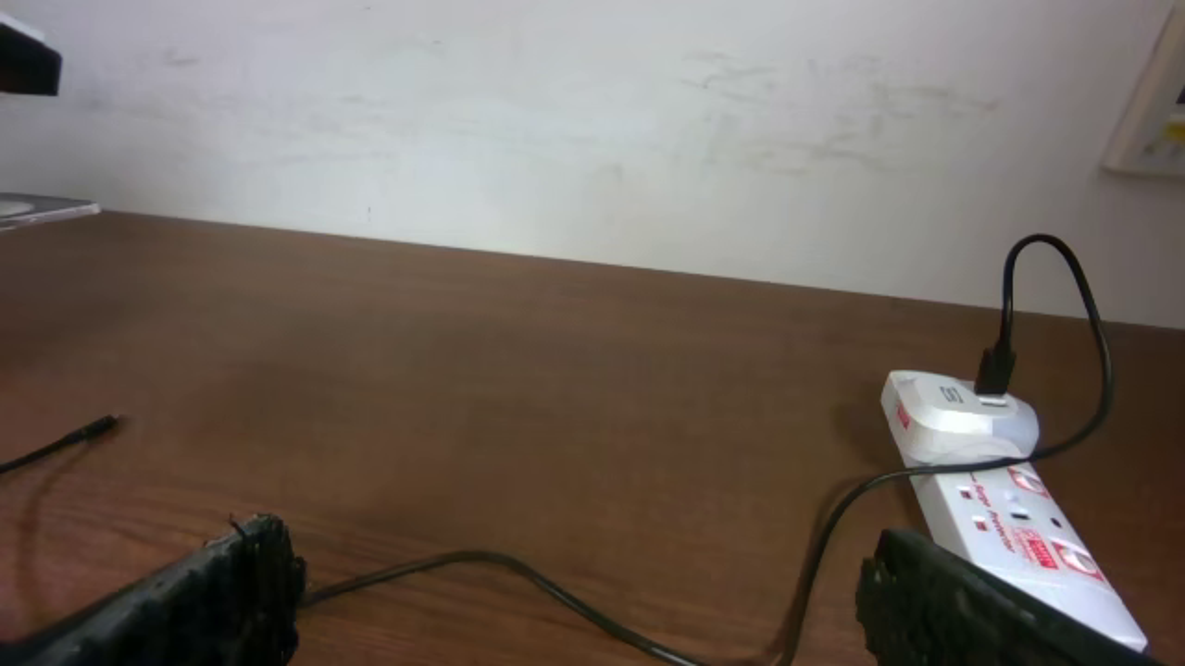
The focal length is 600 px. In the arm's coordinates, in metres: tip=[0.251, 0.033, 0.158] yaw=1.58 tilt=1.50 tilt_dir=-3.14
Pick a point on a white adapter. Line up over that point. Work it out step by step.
White adapter: pixel (997, 520)
Going straight down, the gripper lands: below the image
Offset right in the image ≈ 0.211 m
Offset up in the image ≈ 0.152 m
Image right, in the arm's axes = (cos(yaw), sin(yaw)) = (cos(1.58), sin(1.58)) = (-0.009, 1.000)
Image up, in the arm's axes = (-sin(yaw), cos(yaw)) = (-1.000, -0.009)
Move = offset right × image right + offset up × image up = 0.211 × (-0.009, 1.000) + 0.152 × (-1.000, -0.009) = (-0.154, 0.210) m
New position = tip + move = (0.251, 0.033) + (-0.154, 0.210) = (0.097, 0.243) m
Length of the move = √((-0.154)² + 0.210²) = 0.260 m
Lined up before moving (within 0.02 m)? 0.260 ≥ 0.02, so no
